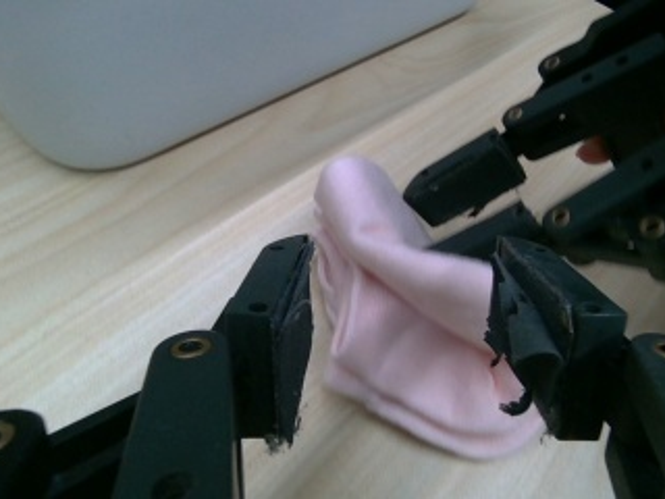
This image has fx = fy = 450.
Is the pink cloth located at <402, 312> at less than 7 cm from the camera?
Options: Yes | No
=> No
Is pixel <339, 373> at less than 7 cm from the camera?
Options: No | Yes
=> No
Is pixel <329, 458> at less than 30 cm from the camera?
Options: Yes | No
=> Yes
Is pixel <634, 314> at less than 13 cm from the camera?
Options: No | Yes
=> No
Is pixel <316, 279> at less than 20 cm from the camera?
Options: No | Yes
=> Yes
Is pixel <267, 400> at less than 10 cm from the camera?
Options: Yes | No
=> Yes
